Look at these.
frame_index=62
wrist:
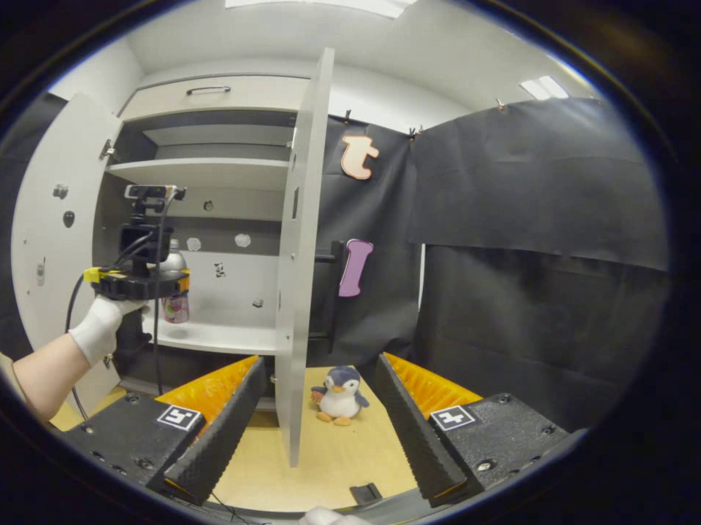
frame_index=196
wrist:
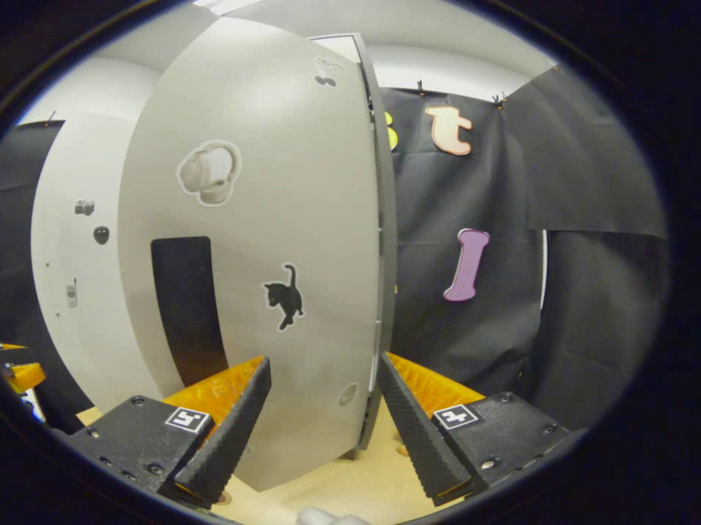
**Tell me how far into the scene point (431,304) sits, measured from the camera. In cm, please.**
78.4

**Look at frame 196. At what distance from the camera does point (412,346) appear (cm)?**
80.8

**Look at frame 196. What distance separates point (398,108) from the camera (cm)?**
73.9

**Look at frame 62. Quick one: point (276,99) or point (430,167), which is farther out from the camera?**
point (430,167)

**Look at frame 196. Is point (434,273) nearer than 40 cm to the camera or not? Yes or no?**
no

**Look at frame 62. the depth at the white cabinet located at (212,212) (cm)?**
60.5

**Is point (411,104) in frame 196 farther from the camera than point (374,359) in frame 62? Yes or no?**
no

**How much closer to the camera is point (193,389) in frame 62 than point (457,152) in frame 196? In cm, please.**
65.5

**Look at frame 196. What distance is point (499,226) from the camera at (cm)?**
73.5

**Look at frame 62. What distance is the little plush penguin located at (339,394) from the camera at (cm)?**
56.6

